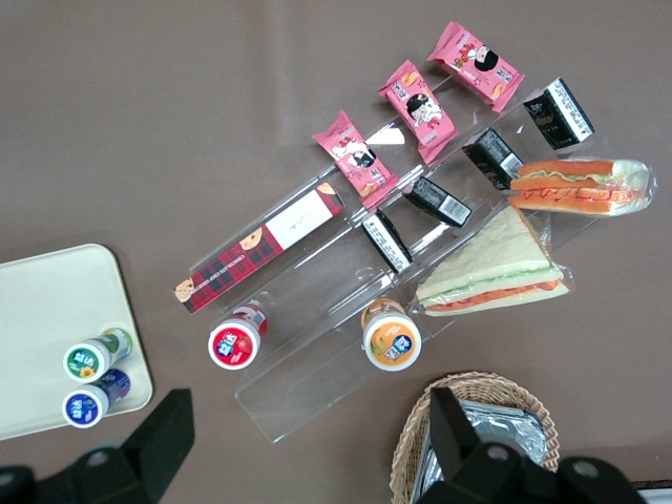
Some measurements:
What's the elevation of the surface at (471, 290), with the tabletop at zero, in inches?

8.2 inches

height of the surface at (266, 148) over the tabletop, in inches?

0.0 inches

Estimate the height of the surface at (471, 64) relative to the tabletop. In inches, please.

2.6 inches

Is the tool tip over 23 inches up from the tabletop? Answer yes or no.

no

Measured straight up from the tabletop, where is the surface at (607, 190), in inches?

9.9 inches

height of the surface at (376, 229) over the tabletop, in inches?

5.7 inches

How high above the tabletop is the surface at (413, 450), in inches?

2.1 inches

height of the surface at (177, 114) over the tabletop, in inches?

0.0 inches

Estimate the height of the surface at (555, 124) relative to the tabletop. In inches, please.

5.0 inches

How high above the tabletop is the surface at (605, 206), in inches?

9.8 inches

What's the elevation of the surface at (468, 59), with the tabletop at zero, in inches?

2.6 inches

